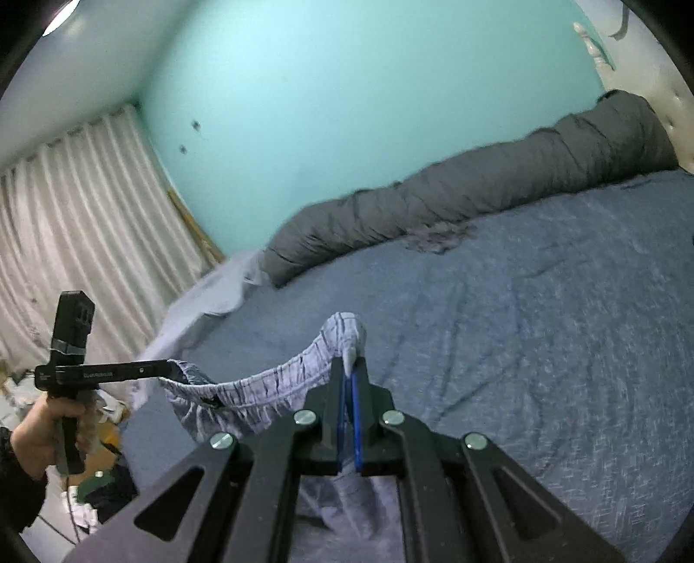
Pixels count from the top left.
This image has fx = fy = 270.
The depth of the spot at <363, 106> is 0.97 m.
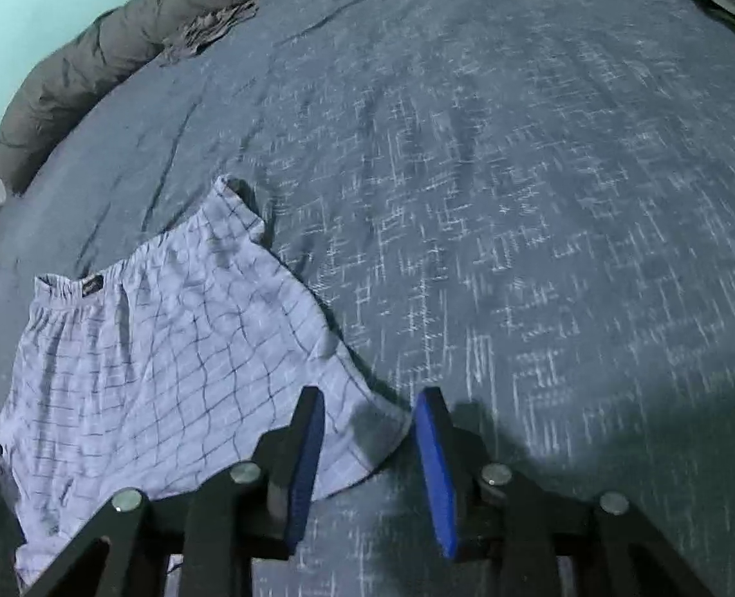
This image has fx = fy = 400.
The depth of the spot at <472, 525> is 0.07 m.
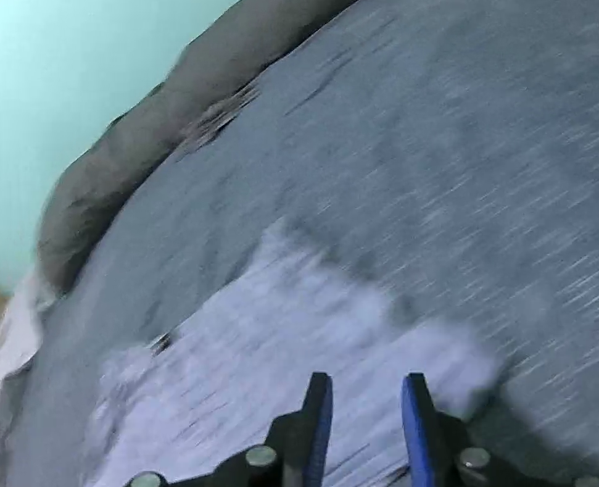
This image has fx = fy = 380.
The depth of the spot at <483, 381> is 0.14 m.
